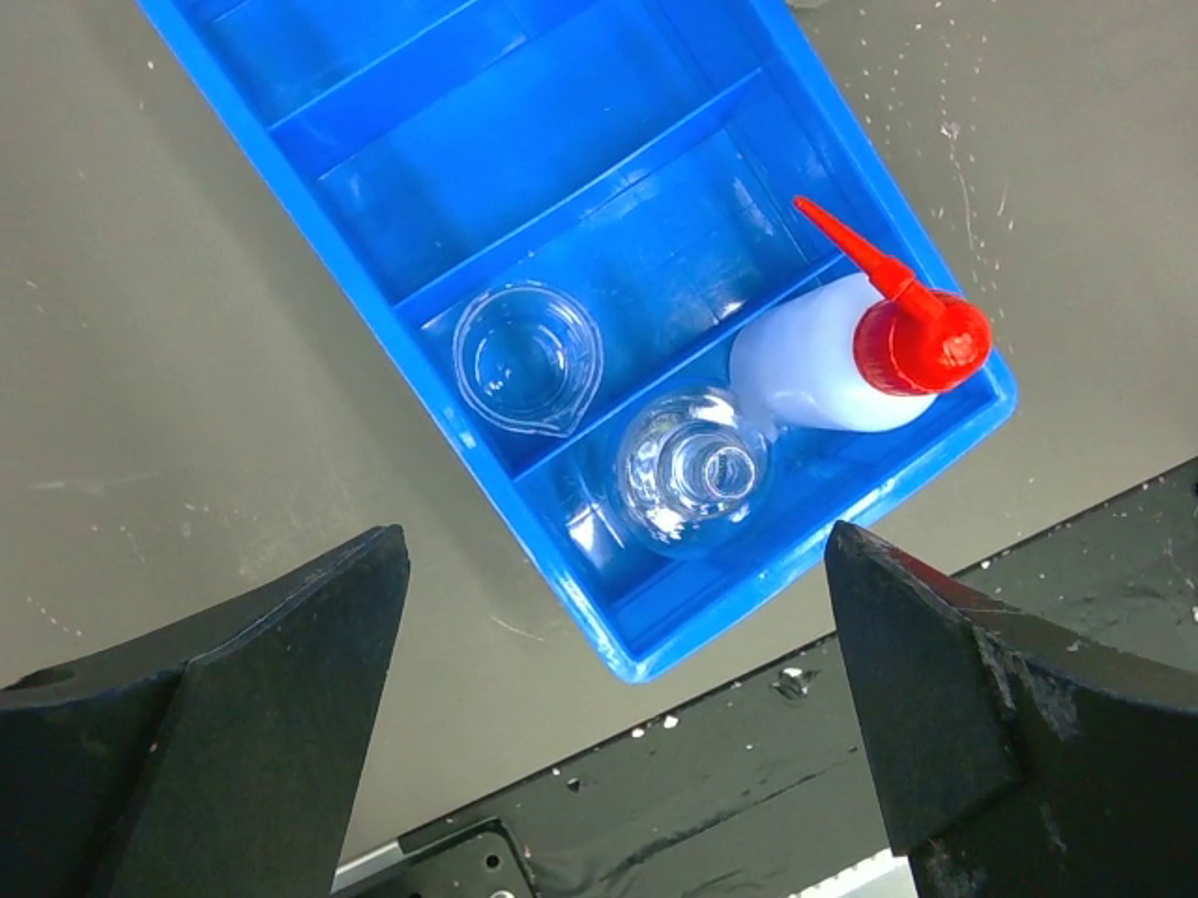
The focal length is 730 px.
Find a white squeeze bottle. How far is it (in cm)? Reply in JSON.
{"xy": [858, 354], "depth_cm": 24.2}
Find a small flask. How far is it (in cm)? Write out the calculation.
Pixel: (693, 459)
Edge pixels: (624, 519), (752, 424)
Apparent size = √((752 − 624)² + (519 − 424)²) = 159 px
True size ≈ 6.8 cm
Distance = focal length × true size ÷ apparent size = 730 × 6.8 ÷ 159 = 31.2 cm
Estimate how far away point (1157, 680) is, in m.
0.072
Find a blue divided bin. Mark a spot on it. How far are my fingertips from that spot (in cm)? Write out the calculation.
Where the fingertips would meet: pixel (613, 544), depth ≈ 14.9 cm
Blue divided bin: pixel (438, 144), depth ≈ 34.0 cm
Forward = object depth − fingertip depth = 34.0 − 14.9 = 19.1 cm
Right of the fingertips ≈ -8.0 cm
Down from the fingertips ≈ -16.2 cm
Straight-line distance = √(forward² + right² + down²) = √(19.1² + (-8.0)² + (-16.2)²) = 26.3 cm
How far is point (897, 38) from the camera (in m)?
0.370
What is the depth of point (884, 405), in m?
0.247
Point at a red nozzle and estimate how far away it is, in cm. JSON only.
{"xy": [921, 341], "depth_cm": 22.0}
